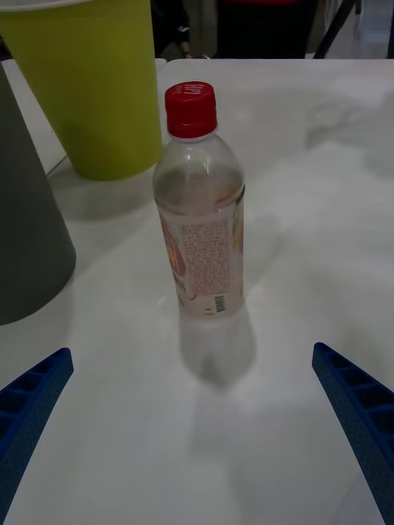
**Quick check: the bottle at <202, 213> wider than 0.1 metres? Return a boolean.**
False

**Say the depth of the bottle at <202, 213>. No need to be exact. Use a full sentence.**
In this image, the depth of the bottle at <202, 213> is roughly 22 centimetres.

